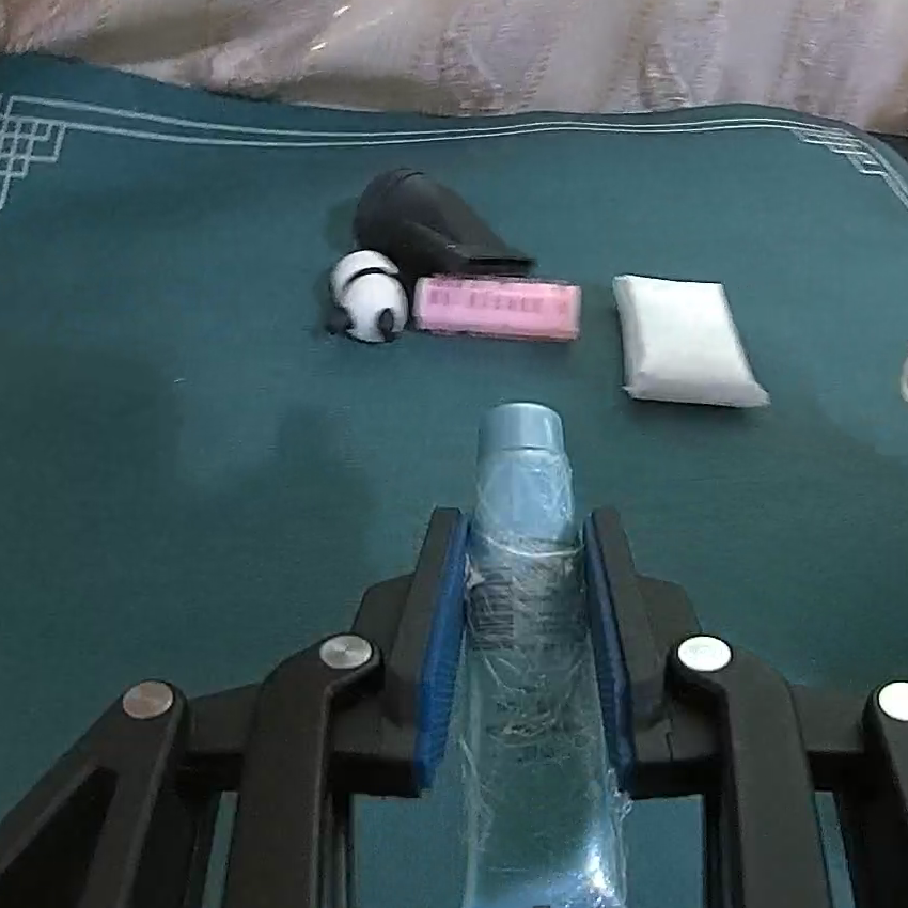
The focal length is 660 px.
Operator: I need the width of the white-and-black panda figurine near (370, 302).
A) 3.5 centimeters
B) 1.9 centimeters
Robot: A) 3.5 centimeters
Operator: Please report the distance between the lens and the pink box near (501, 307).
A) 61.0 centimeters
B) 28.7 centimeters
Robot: B) 28.7 centimeters
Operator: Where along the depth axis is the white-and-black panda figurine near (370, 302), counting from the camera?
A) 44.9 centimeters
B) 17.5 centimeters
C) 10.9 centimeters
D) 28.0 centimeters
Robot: D) 28.0 centimeters
